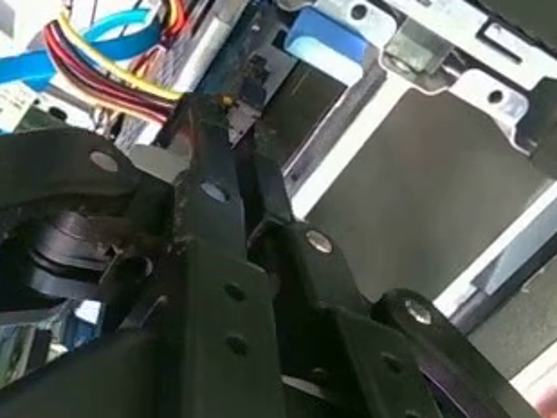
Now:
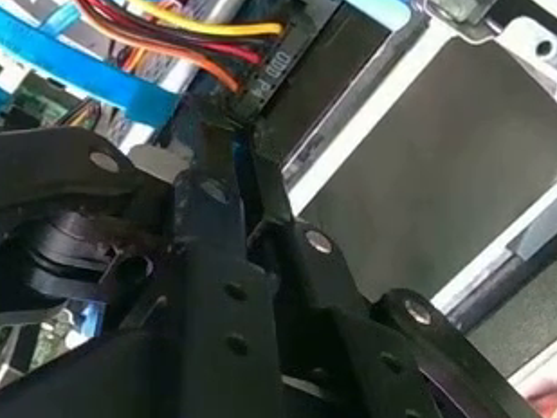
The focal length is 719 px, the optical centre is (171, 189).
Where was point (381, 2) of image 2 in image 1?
[334, 62]
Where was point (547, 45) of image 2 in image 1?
[498, 94]
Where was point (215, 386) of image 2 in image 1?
on the gripper
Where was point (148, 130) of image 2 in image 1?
hidden
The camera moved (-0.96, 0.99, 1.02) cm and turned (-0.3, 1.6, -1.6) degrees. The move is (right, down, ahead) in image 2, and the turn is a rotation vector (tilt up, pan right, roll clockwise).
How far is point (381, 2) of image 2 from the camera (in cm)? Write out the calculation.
In image 1: (334, 62)
Lens distortion: small
Corrected for the turn = (334, 62) rotated by (0.3, -1.6, 1.6) degrees = (317, 63)
Parallax in x = 317 - 381 = -64 px
Pixels from centre = 317 - 171 = 146 px
Depth = (focal length · move right - pixels from centre · move ahead) / parallax = (719 · (-0.96) - 146 · 1.02) / (-64) = (-690.24 - 148.92) / (-64) = -839.16 / (-64) = 13.1 cm
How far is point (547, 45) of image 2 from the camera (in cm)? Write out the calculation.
In image 1: (498, 94)
Lens distortion: small
Corrected for the turn = (498, 94) rotated by (0.3, -1.6, 1.6) degrees = (477, 100)
Parallax in x = 477 - 547 = -70 px
Pixels from centre = 477 - 171 = 306 px
Depth = (focal length · move right - pixels from centre · move ahead) / parallax = (719 · (-0.96) - 306 · 1.02) / (-70) = (-690.24 - 312.12) / (-70) = -1002.36 / (-70) = 14.3 cm
